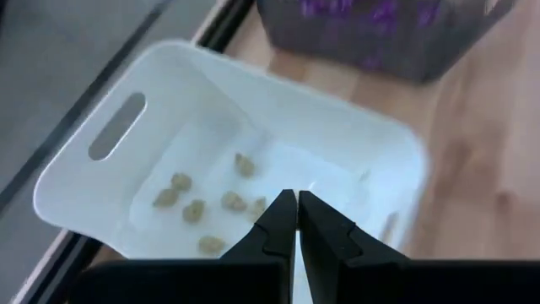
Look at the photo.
- Report the point-to-point distance between the surface at column 283, row 50 and the surface at column 280, row 200. In cm, please. Format: JSON
- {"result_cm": 22.0}
- How much deeper does the surface at column 291, row 23 sit in the image than the surface at column 493, row 219 (cm)? Format: JSON
- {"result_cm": 3.9}
- Need depth of the surface at column 89, row 170 from the camera. In cm, please. Format: JSON
- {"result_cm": 18.3}
- Find the depth of the surface at column 443, row 239. In cm, please. Format: JSON
- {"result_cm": 20.0}
- What's the camera's distance to the surface at column 435, row 171 (cm)? Format: JSON
- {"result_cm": 21.9}
- Distance, the surface at column 291, row 23 to the surface at column 443, row 239 (cm)? Format: JSON
- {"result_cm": 21.3}
